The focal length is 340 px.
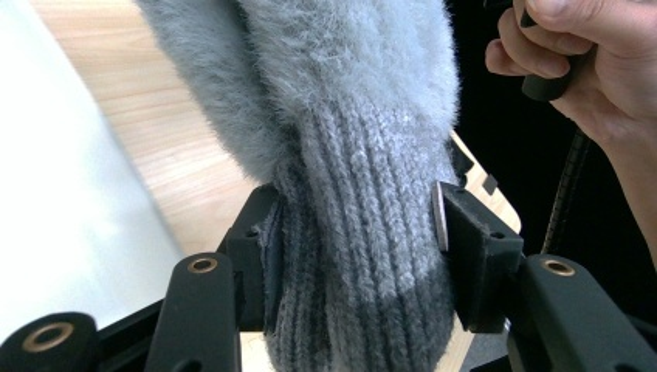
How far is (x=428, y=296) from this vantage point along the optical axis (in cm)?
7.6

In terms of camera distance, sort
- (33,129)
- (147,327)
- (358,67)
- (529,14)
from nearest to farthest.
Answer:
(147,327), (358,67), (529,14), (33,129)

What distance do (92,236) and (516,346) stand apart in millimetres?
237

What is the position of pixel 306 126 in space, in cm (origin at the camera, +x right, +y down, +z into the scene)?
(-0.6, -1.5, 8.3)

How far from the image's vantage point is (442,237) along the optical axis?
0.081 m

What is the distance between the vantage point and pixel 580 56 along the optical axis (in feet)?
0.609

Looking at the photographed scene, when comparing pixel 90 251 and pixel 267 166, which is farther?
pixel 90 251

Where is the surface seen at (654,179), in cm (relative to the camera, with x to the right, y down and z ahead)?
(20.4, -0.5, 20.9)

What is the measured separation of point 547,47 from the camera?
18.1 cm

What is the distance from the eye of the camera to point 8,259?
185 millimetres

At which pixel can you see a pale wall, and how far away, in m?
[62, 192], 0.213 m

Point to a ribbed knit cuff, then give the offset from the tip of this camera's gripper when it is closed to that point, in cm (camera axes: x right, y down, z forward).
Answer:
(357, 233), offset (-0.3, 0.3, -3.7)

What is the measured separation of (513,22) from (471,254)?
17.3 cm

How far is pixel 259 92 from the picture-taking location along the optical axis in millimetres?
92

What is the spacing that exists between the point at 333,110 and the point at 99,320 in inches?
7.89

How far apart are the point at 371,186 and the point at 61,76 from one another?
27.9 centimetres

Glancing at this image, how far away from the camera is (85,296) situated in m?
0.196

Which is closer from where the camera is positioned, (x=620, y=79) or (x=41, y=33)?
(x=620, y=79)

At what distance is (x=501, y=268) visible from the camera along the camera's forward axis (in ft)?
0.231
